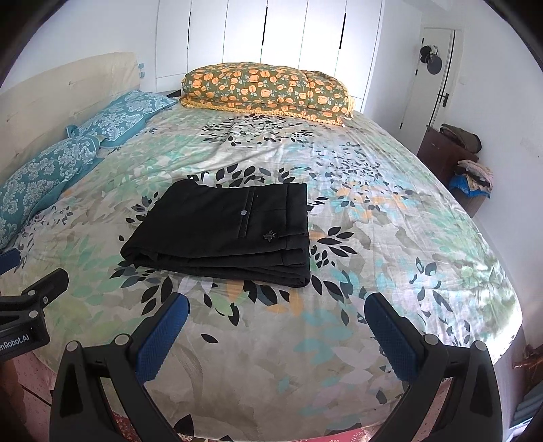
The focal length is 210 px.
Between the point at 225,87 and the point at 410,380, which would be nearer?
the point at 410,380

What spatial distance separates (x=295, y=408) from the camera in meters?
0.183

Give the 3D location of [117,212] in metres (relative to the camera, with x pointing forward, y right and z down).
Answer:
(0.406, -0.382, -0.053)

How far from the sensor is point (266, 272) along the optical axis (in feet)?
0.996

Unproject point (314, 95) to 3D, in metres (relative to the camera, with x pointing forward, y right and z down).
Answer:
(0.868, 0.199, -0.690)

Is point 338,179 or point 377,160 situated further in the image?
point 377,160

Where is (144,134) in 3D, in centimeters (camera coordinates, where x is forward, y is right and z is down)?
(74.6, -59.5, -45.3)

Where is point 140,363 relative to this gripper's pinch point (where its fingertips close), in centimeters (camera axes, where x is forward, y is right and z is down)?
(-7.4, -5.1, 1.2)

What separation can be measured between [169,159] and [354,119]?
1131 millimetres

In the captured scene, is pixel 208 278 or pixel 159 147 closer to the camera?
pixel 208 278

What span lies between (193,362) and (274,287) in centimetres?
16.2

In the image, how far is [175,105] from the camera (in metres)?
1.117

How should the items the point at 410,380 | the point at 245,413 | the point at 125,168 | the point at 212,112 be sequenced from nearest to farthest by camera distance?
1. the point at 410,380
2. the point at 245,413
3. the point at 125,168
4. the point at 212,112

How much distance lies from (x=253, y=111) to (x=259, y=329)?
42.16 inches

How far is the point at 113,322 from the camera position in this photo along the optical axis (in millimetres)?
225

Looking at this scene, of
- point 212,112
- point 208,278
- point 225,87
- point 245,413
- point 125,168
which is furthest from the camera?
point 212,112

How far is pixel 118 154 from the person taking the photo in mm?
612

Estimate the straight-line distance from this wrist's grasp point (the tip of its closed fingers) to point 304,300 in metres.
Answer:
0.185

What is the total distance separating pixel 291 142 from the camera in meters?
0.715

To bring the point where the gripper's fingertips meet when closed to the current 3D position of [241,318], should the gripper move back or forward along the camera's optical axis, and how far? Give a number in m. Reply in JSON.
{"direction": "forward", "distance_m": 0.137}

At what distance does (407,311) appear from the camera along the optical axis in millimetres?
282

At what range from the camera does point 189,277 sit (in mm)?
308

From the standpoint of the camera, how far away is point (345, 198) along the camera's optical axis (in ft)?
1.643

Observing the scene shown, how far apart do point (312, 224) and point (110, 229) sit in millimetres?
449

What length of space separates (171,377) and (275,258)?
8.69 inches

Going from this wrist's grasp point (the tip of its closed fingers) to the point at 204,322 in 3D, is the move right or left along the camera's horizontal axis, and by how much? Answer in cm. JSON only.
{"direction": "left", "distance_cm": 9.6}

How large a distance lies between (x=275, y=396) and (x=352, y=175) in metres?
0.590
